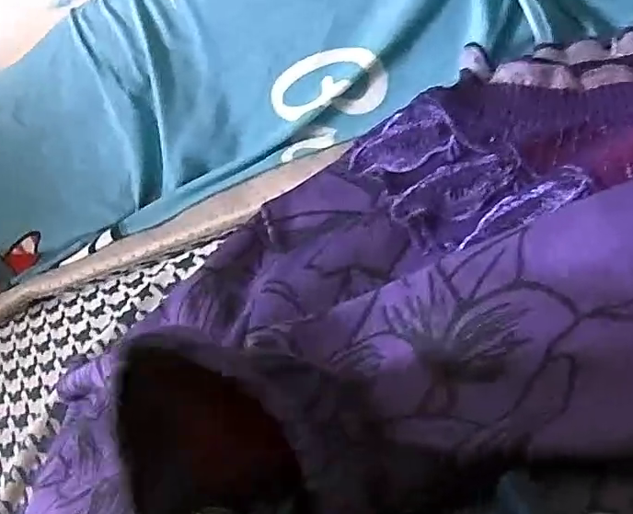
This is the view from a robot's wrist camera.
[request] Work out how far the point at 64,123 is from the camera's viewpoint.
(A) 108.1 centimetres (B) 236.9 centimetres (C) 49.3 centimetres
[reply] C
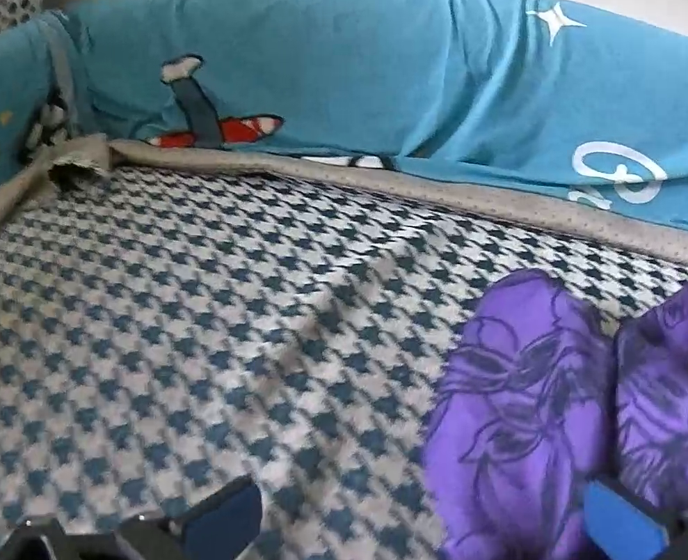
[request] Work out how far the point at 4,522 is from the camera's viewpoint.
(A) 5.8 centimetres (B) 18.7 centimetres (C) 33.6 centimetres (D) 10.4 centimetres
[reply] B
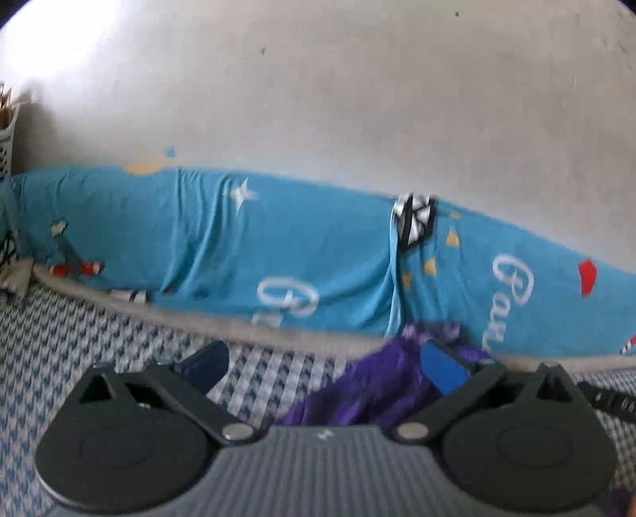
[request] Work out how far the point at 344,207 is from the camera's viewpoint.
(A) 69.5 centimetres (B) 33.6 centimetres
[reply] B
